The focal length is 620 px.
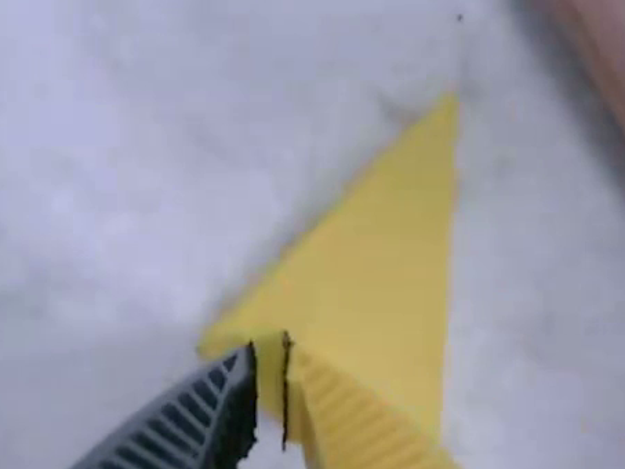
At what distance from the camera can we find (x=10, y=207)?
0.119 metres

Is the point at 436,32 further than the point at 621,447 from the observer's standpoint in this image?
No

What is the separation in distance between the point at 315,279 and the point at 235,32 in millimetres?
46

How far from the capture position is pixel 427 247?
114 mm

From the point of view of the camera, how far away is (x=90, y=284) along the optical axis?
4.85 inches

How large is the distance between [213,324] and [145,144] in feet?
0.124

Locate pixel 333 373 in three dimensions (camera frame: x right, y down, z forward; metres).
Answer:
(0.004, 0.026, 0.115)

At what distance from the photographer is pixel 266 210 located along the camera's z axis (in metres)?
0.117

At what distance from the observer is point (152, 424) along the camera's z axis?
0.098 metres

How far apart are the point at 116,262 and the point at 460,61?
0.074 m

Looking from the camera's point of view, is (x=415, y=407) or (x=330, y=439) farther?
(x=415, y=407)

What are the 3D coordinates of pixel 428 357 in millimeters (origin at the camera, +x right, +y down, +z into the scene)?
(22, 24, 119)

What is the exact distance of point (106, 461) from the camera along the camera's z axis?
0.091 meters

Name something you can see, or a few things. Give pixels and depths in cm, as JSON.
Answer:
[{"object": "yellow triangle", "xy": [377, 269], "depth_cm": 11.5}]

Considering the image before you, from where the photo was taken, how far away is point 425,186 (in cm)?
11.3

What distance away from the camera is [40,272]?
0.123 meters

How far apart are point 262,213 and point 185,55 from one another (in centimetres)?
3.1
